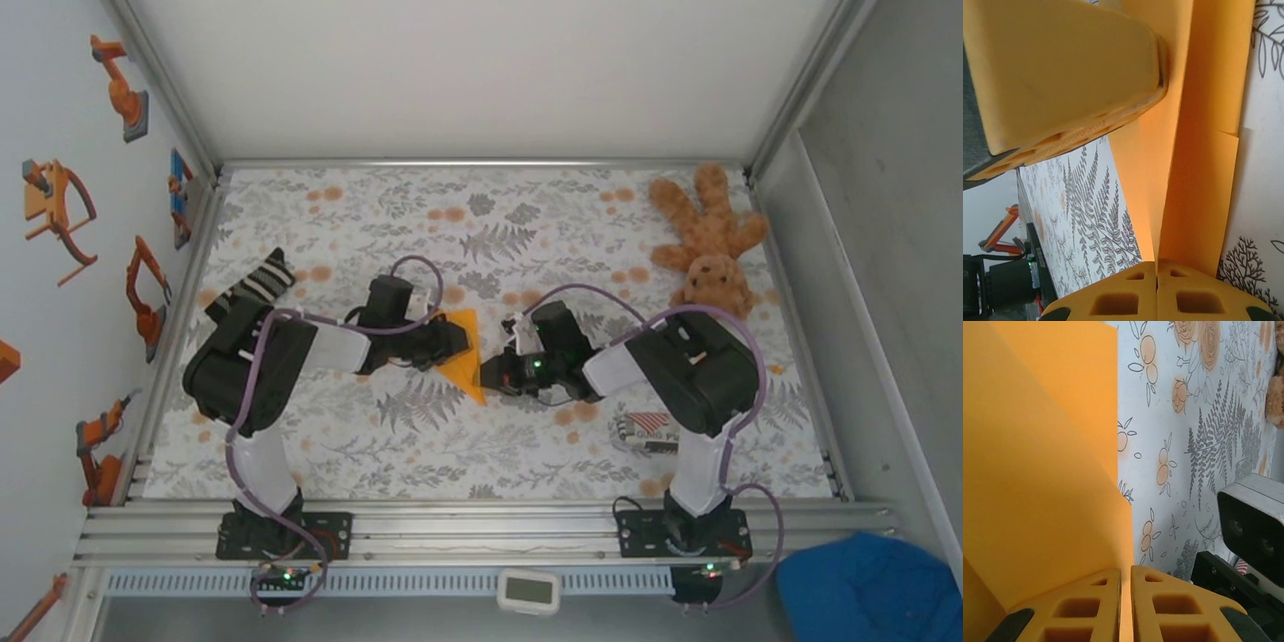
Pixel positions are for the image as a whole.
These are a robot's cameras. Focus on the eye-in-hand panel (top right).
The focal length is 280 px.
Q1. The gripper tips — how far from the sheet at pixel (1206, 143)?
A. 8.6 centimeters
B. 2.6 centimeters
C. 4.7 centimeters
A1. C. 4.7 centimeters

